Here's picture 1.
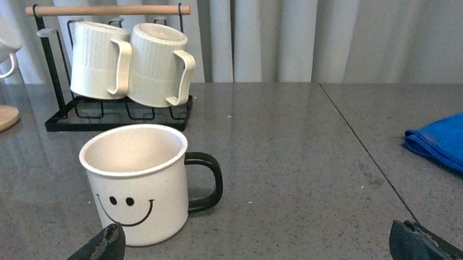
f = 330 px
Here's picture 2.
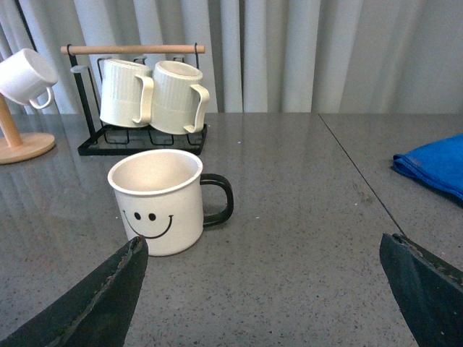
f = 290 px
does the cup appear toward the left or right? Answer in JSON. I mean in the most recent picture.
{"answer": "left"}
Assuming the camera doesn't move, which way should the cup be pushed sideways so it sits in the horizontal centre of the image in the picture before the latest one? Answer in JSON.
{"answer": "right"}
